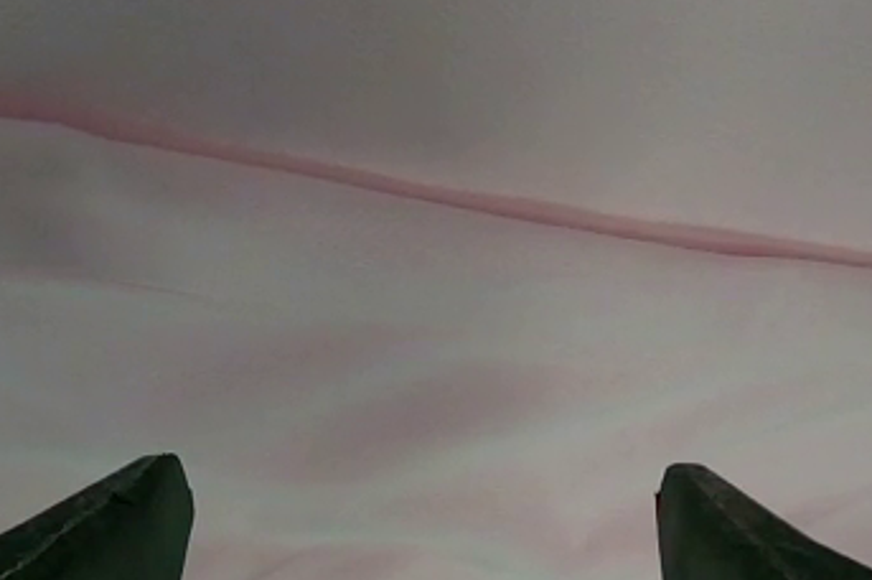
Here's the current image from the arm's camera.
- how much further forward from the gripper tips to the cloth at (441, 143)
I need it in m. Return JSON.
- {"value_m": 0.058}
